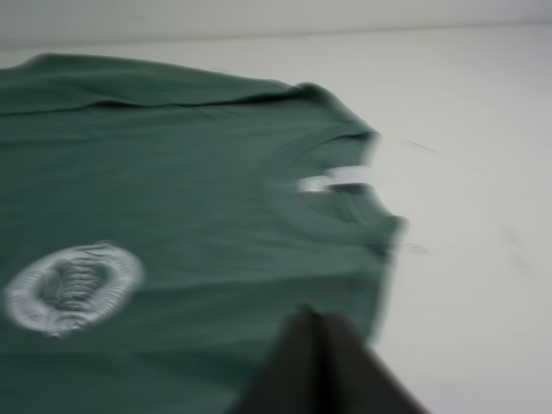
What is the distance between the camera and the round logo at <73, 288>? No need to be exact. About 15 in.
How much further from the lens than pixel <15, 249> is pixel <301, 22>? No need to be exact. About 17 in.
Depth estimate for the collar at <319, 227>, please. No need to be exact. About 17 in.
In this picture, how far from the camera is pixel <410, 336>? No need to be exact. About 13 in.
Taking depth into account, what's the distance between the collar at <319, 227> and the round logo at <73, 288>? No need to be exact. About 8 in.
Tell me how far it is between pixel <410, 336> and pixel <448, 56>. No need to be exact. About 22 in.
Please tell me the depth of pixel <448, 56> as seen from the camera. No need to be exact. About 30 in.
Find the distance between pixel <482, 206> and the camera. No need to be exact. About 18 in.
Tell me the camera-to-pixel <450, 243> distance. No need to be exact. About 16 in.
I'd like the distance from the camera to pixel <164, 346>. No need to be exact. About 13 in.
